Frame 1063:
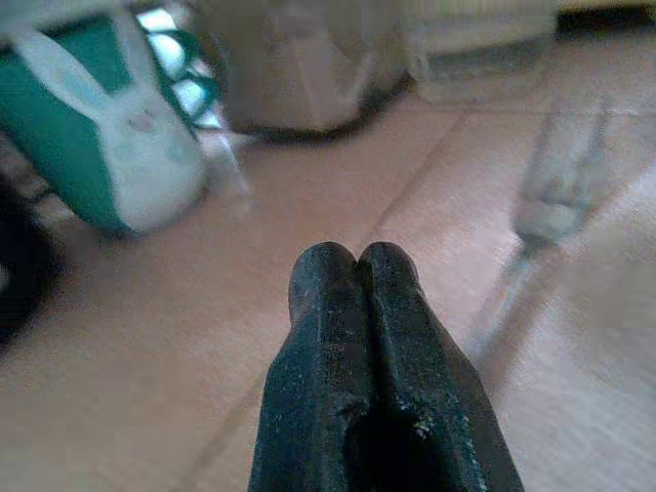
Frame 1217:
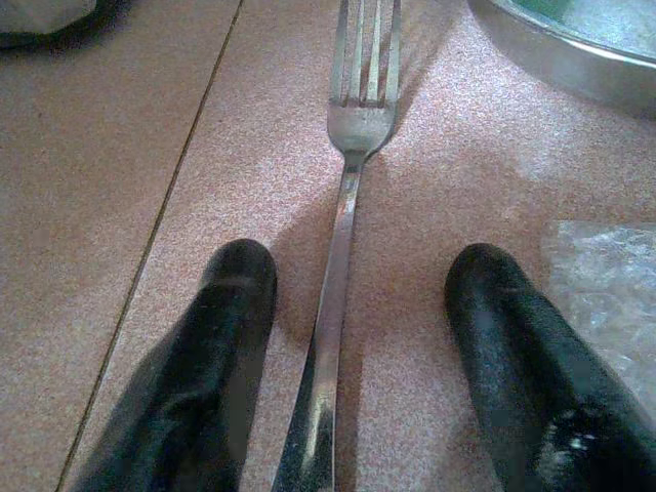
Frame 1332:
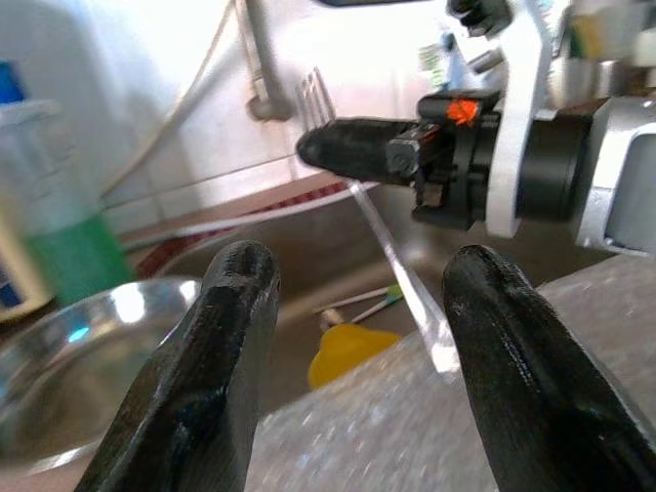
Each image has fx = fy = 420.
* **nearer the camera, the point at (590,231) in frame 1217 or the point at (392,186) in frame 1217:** The point at (590,231) in frame 1217.
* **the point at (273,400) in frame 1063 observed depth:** 5.9 cm.
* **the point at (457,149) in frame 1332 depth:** 17.2 cm.
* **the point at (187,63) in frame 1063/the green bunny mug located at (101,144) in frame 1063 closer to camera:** The green bunny mug located at (101,144) in frame 1063.
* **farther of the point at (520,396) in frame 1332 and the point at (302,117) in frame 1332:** The point at (302,117) in frame 1332.
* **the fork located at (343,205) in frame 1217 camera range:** 11.6 cm.
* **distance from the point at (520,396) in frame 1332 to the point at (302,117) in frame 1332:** 55.2 cm.
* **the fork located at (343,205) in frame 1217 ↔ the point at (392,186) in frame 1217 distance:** 1.6 cm.
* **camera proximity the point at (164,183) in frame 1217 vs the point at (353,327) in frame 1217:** The point at (353,327) in frame 1217.
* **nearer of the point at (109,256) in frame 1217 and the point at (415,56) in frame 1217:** The point at (109,256) in frame 1217.
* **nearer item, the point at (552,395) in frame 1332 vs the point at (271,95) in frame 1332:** The point at (552,395) in frame 1332.
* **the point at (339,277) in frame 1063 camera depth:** 8.1 cm.
